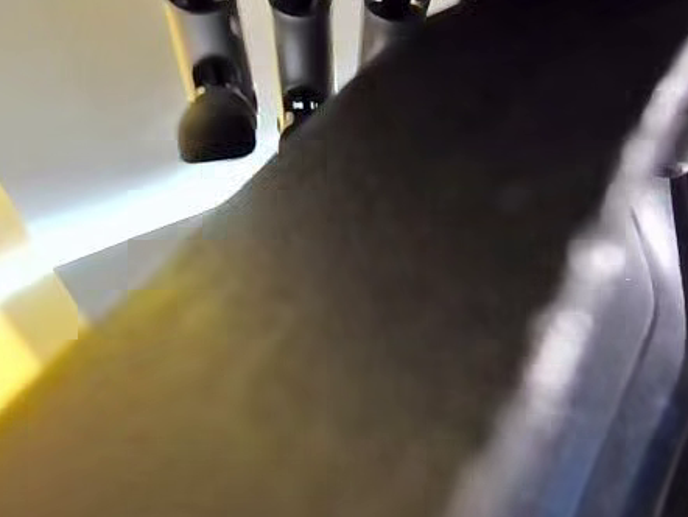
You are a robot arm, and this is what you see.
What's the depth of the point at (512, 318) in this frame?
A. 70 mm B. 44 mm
B.
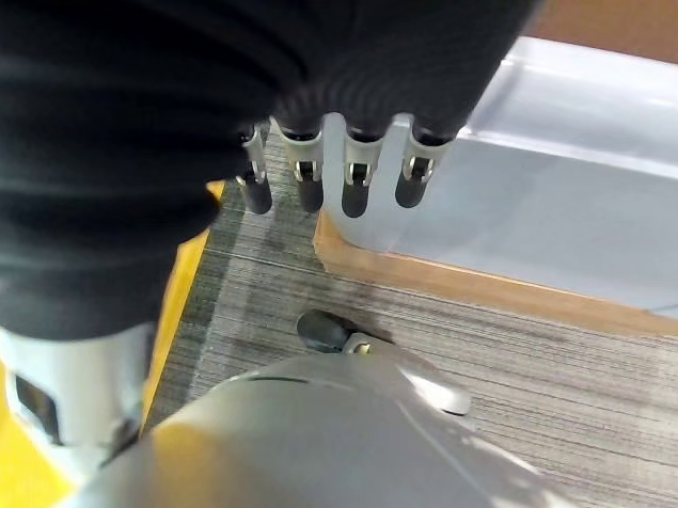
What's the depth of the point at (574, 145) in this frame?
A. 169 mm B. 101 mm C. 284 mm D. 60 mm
A.
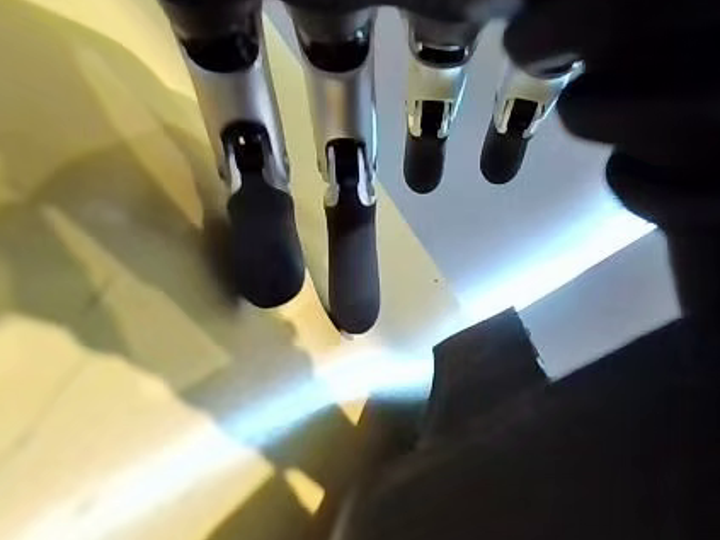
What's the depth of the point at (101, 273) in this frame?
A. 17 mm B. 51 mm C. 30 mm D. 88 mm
D.
